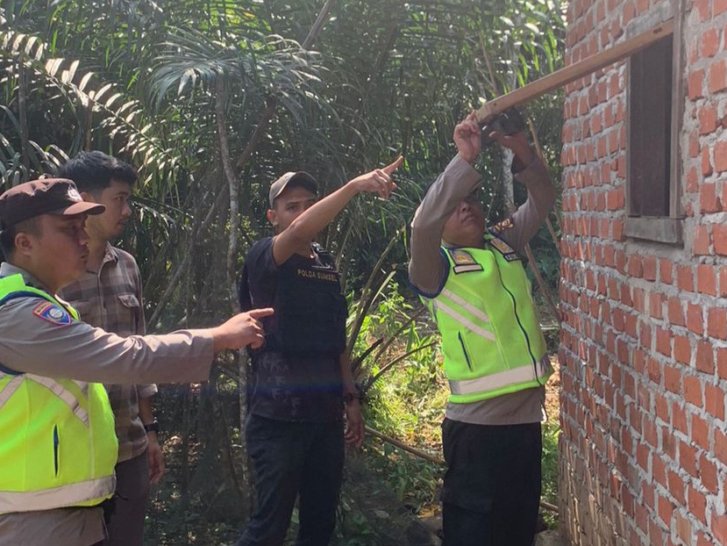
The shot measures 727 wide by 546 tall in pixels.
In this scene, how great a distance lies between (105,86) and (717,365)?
4.04m

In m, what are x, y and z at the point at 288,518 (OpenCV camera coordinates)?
(-0.30, 0.97, 3.68)

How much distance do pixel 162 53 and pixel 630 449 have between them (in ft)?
9.46

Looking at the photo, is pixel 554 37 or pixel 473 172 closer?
pixel 473 172

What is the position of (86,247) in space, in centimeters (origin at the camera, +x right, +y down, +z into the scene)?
(-79, -7, 261)

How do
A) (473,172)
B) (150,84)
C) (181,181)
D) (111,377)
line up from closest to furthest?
(111,377), (473,172), (150,84), (181,181)

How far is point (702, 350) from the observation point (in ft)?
7.64

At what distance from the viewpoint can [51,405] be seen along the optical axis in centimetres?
241

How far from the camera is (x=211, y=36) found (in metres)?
4.81

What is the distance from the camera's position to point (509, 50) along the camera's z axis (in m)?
5.01

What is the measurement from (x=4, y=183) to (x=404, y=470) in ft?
10.3

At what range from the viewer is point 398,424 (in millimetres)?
7761

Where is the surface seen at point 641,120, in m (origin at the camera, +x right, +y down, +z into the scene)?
(0.88, -0.48, 2.97)

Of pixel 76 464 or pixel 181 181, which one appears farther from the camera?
pixel 181 181

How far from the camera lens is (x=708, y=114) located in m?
2.28

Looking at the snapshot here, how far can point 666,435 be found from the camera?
104 inches

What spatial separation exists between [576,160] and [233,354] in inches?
86.4

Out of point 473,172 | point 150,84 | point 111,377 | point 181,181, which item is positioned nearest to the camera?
point 111,377

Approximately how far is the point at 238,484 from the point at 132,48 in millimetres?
2376

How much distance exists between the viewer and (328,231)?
5.28 metres

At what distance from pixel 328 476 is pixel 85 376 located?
1.65m

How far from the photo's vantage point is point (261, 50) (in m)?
4.60

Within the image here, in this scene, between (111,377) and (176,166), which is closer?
(111,377)
